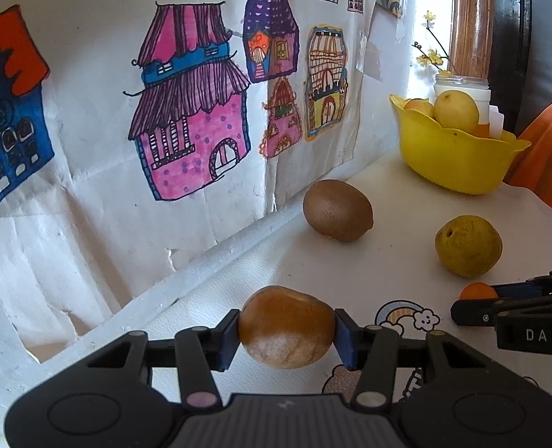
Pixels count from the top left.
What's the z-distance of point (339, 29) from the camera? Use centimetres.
22.2 centimetres
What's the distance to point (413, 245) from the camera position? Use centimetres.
25.3 centimetres
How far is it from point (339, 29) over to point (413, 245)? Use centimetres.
21.9 centimetres
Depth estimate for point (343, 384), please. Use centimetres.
14.6 centimetres
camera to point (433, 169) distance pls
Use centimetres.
33.6 centimetres
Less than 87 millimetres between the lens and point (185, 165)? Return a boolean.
false
